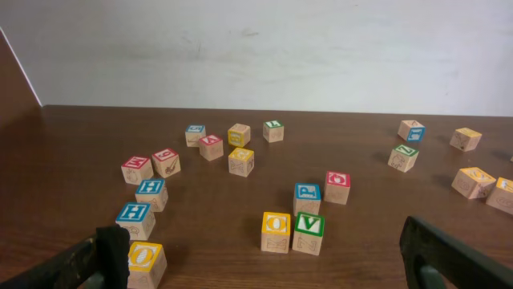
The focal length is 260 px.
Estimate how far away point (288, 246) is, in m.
0.276
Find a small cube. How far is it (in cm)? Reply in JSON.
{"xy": [136, 168], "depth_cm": 36.2}
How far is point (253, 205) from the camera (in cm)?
34.7
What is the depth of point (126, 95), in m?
0.626
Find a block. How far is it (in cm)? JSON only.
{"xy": [276, 220], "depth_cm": 28.5}
